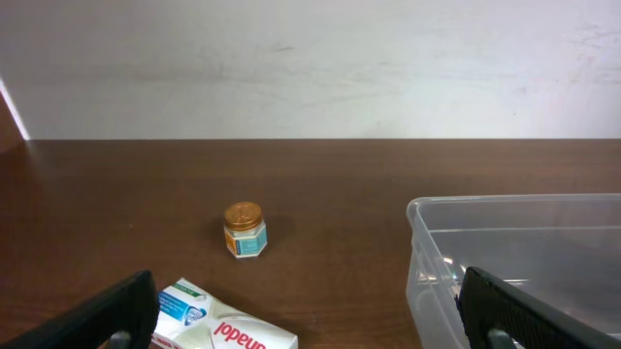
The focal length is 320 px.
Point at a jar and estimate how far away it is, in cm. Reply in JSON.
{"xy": [245, 224], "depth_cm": 32.4}
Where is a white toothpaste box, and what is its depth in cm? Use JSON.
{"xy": [201, 324], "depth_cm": 23.8}
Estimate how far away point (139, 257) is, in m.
0.35
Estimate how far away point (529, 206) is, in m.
0.27
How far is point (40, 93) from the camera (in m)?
0.59
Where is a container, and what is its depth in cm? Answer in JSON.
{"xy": [541, 238], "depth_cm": 28.8}
